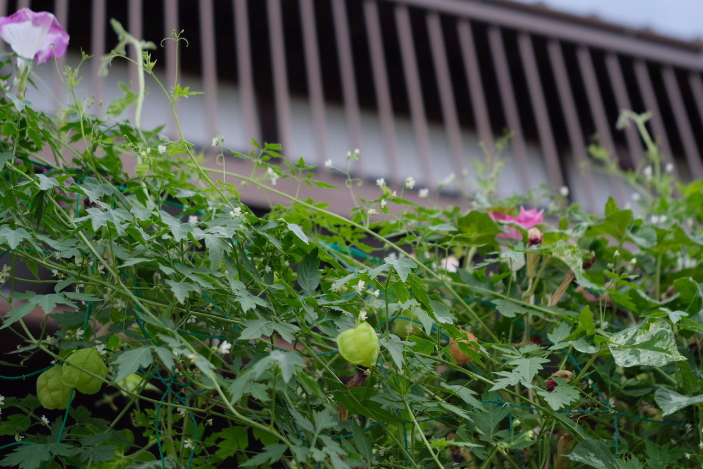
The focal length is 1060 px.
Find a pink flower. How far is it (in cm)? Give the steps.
Position in the image: (521, 220)
Edges: (494, 219), (542, 217)
Apparent size = sqrt((542 - 494)^2 + (219 - 217)^2) = 48 px
Real size ≈ 4.9 cm
Distance = focal length * real size / apparent size = 1060 * 4.9 / 48 = 108.2 cm
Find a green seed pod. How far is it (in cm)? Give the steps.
Position in the image: (359, 345)
Edges: (346, 330), (375, 362)
Apparent size = sqrt((375 - 346)^2 + (362 - 330)^2) = 43 px
Real size ≈ 3.2 cm
Distance = focal length * real size / apparent size = 1060 * 3.2 / 43 = 78.9 cm
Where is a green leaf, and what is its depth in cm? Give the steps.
Position in the image: (645, 344)
Edges: (609, 347), (675, 342)
Apparent size = sqrt((675 - 609)^2 + (347 - 342)^2) = 66 px
Real size ≈ 5.4 cm
Distance = focal length * real size / apparent size = 1060 * 5.4 / 66 = 86.7 cm
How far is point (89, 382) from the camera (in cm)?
84.8
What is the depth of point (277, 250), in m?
0.90
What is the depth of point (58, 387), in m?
0.86
